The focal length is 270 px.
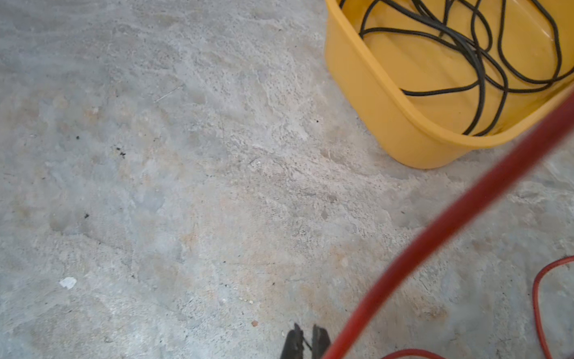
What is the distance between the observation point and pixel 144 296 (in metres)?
0.177

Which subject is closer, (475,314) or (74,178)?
(475,314)

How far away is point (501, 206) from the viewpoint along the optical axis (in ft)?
0.668

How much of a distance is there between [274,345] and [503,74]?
0.902ft

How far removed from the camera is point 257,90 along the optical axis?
229 millimetres

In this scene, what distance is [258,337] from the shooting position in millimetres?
171

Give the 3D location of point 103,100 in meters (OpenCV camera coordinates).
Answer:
(-0.136, -0.055, 0.221)

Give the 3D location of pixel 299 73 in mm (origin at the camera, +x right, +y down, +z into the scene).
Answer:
(12, -84, 236)

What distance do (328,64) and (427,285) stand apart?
17.5 centimetres

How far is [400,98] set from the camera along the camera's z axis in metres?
0.153

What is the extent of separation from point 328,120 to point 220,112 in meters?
0.086

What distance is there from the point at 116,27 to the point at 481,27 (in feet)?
1.081

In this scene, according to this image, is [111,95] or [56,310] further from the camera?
[111,95]

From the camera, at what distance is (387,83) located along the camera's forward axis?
0.511ft

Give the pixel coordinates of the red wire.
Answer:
(481, 194)

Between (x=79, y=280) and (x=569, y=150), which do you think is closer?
(x=79, y=280)

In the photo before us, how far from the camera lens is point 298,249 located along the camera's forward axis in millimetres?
189

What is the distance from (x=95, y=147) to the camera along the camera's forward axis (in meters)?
0.208
